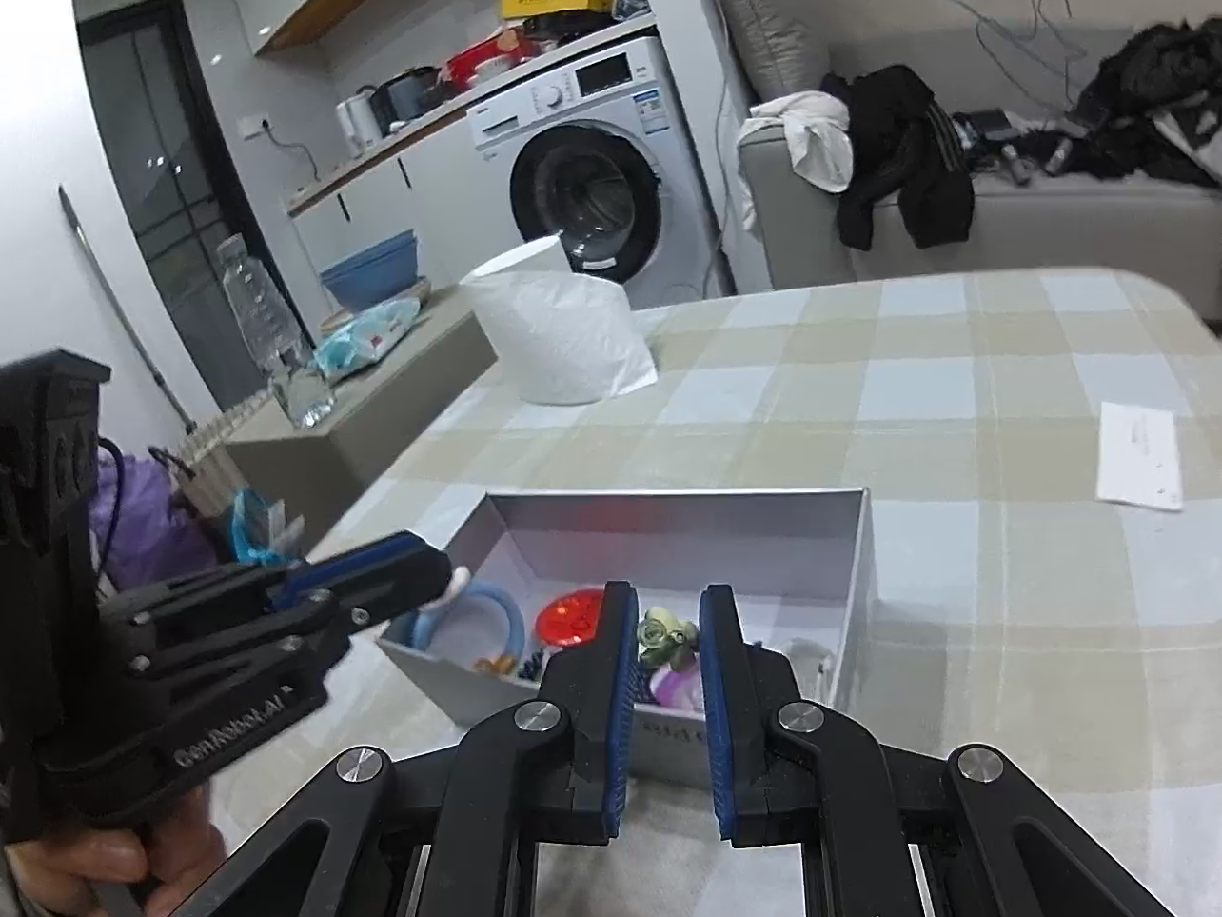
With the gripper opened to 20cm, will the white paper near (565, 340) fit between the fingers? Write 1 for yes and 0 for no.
1
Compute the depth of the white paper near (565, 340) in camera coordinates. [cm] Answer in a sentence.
The distance from the camera to the white paper near (565, 340) is 46cm.
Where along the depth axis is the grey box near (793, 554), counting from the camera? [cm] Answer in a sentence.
Seen from the camera, the grey box near (793, 554) lies at a depth of 23cm.
